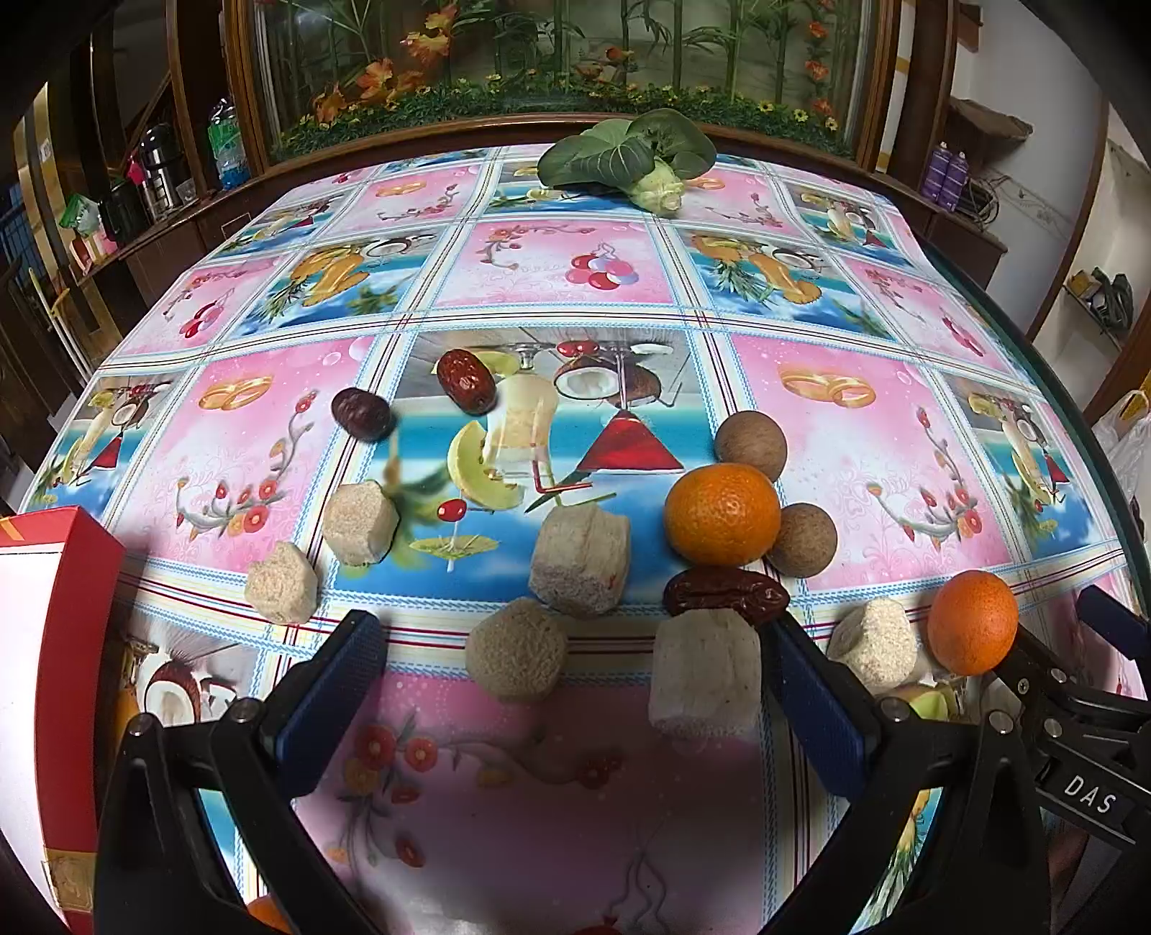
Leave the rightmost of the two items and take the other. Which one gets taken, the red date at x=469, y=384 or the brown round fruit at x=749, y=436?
The red date
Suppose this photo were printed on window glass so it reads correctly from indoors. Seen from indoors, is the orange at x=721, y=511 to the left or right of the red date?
Right
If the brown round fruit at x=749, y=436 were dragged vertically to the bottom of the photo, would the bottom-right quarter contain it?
Yes
